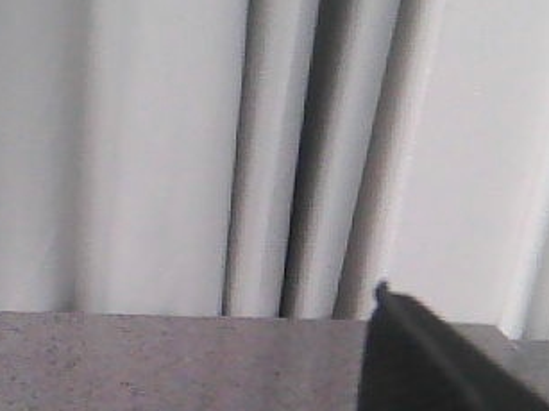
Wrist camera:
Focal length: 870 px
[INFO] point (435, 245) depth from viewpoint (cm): 76.1
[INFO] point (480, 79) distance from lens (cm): 70.4
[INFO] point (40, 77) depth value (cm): 63.6
